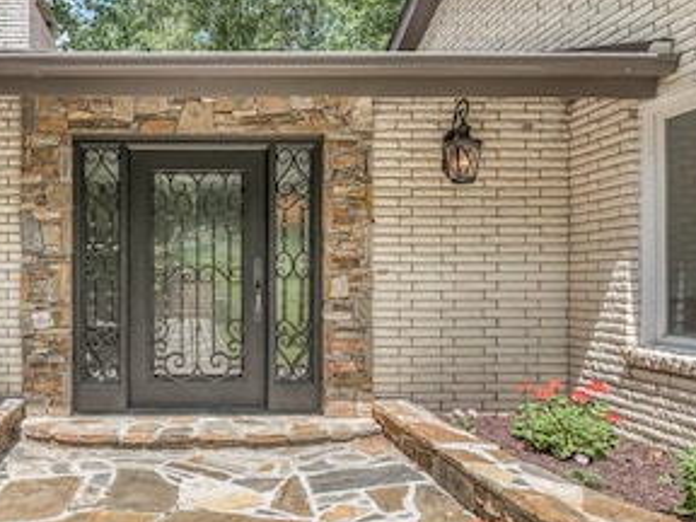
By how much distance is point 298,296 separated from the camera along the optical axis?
15.2 ft

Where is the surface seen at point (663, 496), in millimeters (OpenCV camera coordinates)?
(1384, 1109, 3264)

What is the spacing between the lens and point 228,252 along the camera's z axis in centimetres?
449

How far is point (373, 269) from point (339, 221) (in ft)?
1.42

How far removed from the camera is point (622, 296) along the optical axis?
450 cm

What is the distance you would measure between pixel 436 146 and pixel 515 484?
2.54 metres

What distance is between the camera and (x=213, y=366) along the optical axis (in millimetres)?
4479

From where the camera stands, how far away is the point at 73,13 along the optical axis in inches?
480

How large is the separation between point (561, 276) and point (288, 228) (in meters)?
2.02

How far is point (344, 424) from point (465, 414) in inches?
33.0

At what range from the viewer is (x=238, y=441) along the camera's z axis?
12.9ft

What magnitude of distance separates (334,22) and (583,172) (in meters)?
10.8

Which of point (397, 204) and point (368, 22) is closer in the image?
point (397, 204)

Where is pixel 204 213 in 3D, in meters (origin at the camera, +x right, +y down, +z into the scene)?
(-1.12, -0.36, 4.45)

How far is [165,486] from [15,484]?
0.86 m

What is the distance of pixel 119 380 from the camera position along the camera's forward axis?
13.7 feet

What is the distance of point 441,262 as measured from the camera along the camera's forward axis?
4.75 m

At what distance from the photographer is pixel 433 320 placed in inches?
186

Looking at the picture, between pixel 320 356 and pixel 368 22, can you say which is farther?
pixel 368 22

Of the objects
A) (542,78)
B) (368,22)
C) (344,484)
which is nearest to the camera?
(344,484)

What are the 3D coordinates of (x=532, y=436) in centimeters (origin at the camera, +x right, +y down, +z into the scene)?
(97, 101, 381)

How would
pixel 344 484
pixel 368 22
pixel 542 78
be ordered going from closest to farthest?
pixel 344 484 < pixel 542 78 < pixel 368 22

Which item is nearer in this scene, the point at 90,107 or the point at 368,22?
the point at 90,107
